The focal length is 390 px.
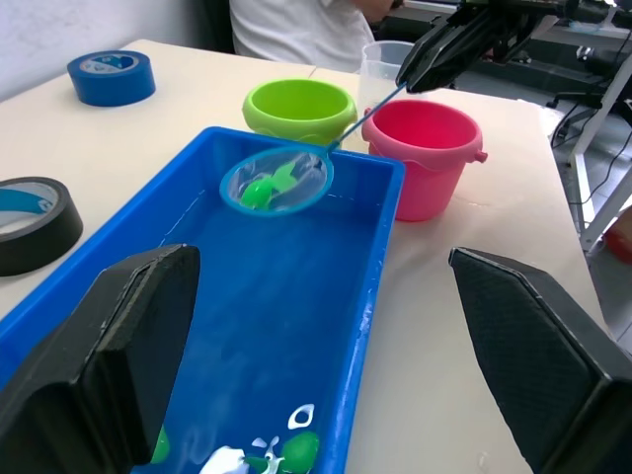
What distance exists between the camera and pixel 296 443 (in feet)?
0.689

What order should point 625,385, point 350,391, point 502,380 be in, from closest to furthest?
point 625,385
point 502,380
point 350,391

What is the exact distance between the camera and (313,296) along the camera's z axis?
298mm

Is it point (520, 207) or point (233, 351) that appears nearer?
point (233, 351)

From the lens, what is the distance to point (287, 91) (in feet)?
1.430

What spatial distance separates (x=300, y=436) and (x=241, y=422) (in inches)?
1.44

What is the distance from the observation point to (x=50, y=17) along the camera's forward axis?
66.9 cm

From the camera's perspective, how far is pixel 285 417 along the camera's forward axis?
9.03 inches

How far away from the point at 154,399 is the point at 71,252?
32.4 cm

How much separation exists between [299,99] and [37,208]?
11.21 inches

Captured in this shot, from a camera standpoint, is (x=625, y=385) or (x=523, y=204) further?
(x=523, y=204)

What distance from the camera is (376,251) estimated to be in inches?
9.69

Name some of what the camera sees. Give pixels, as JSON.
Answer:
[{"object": "clear cup", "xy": [381, 62]}]

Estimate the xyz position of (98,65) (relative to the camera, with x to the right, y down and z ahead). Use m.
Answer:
(-0.326, -0.262, 0.591)

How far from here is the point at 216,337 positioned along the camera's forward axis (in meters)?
0.269

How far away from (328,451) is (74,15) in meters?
0.855

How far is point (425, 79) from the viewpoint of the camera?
32.5 centimetres

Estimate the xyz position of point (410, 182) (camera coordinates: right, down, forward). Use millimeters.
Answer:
(87, -49, 349)
